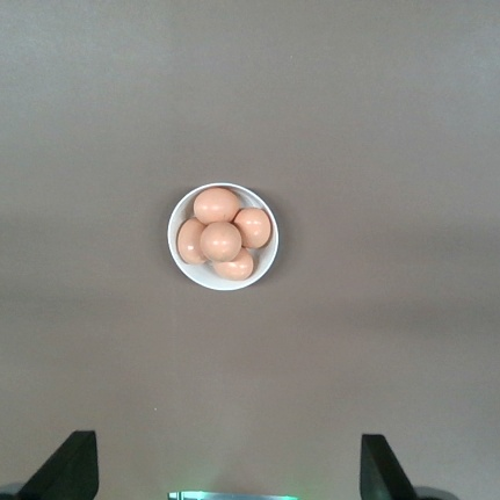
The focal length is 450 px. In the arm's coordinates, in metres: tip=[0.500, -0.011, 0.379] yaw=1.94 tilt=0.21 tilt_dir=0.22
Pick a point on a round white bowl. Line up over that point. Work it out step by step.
Round white bowl: at (204, 275)
Where the gripper would land: (259, 235)
Gap right in the picture ≈ -0.063 m
Gap up in the picture ≈ -0.046 m
Picture right, in the arm's axes = (cos(yaw), sin(yaw)) = (cos(1.94), sin(1.94)) = (-0.361, 0.933)
Picture up, in the arm's axes = (-sin(yaw), cos(yaw)) = (-0.933, -0.361)
Move = gap right * picture right + gap up * picture up = -0.063 * (-0.361, 0.933) + (-0.046) * (-0.933, -0.361) = (0.066, -0.042) m
Target = tip + move = (0.500, -0.011) + (0.066, -0.042) = (0.566, -0.053) m
Distance to move = sqrt(0.066^2 + (-0.042)^2) = 0.078 m
Lined up before the move (within 0.02 m)? 0.078 >= 0.02, so no
